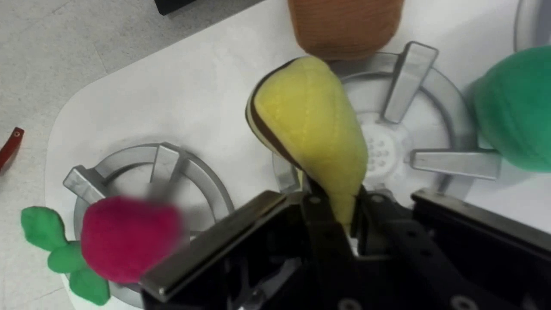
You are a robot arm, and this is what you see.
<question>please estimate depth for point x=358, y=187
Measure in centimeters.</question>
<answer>14 cm.</answer>
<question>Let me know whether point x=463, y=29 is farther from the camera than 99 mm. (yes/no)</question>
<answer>Yes.</answer>
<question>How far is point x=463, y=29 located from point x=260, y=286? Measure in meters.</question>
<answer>0.20 m.</answer>
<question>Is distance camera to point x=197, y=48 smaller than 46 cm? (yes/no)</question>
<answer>Yes.</answer>
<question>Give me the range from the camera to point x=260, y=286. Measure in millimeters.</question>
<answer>112 mm.</answer>
